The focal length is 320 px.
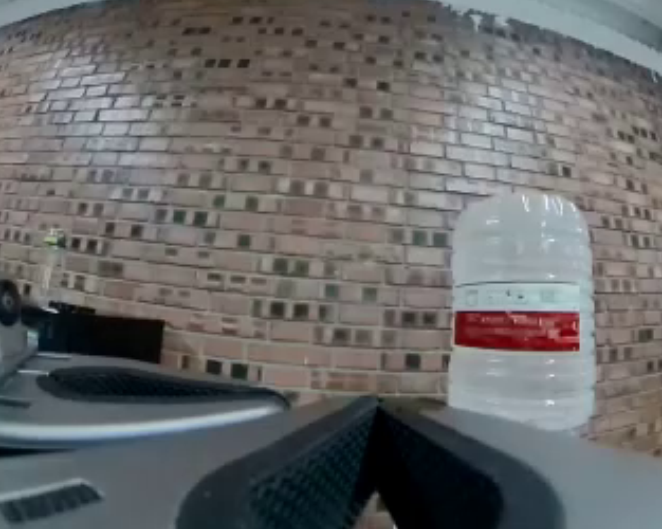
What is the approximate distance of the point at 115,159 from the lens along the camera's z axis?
38.46 inches

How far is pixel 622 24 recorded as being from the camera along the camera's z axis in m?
1.095

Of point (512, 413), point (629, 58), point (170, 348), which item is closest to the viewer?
point (512, 413)

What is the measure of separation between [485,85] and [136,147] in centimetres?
126.8

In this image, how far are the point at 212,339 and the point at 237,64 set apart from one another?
0.936 m

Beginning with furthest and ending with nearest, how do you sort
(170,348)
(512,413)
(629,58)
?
(629,58)
(170,348)
(512,413)

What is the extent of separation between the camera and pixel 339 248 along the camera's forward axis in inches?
35.58

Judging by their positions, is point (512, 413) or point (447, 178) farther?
point (447, 178)

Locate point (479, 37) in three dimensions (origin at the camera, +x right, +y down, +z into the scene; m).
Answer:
(0.591, -0.943, 1.036)

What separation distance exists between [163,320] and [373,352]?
58.4cm

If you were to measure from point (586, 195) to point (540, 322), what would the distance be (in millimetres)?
887

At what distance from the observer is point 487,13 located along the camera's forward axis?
106.5cm

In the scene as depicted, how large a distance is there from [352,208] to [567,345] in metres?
0.680

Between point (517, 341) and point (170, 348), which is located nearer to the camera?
point (517, 341)

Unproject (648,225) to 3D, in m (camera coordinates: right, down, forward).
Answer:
(1.231, -0.131, 0.880)

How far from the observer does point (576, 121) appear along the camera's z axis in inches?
37.77

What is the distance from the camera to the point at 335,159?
0.950 meters

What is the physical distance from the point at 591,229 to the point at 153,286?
4.711ft

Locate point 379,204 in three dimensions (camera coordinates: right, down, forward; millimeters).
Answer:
(142, -179, 922)

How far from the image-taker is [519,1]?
3.506ft

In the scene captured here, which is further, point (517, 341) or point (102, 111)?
point (102, 111)

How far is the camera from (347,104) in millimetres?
984

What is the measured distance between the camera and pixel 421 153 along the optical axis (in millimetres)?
946
